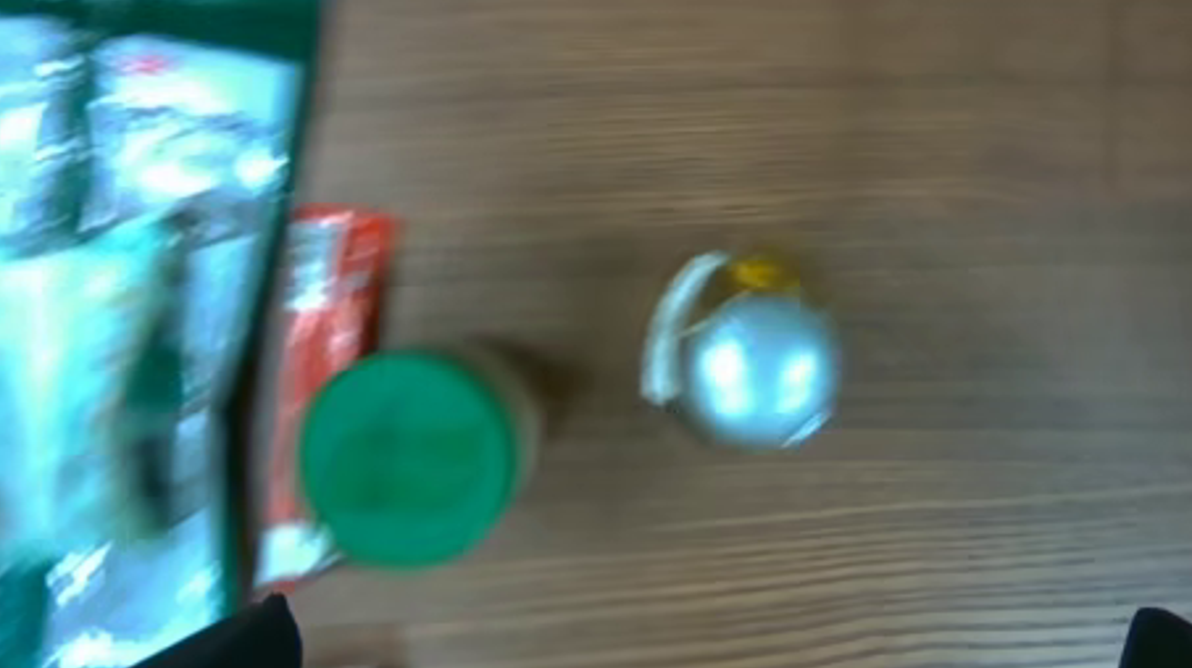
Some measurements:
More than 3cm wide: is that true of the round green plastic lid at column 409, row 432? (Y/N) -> Y
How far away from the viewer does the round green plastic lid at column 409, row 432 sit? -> 25.2cm
